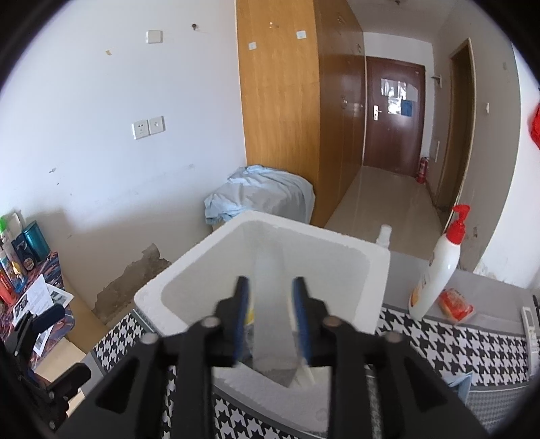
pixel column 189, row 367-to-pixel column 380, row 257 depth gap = 12.1 cm.
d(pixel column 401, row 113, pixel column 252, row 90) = 276.9 cm.
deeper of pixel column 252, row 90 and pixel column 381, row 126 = Pixel column 381, row 126.
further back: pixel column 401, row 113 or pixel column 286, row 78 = Pixel column 401, row 113.
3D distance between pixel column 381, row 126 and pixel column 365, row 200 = 168.9 cm.
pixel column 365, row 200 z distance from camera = 222.0 cm.
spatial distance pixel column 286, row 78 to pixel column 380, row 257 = 130.9 cm.
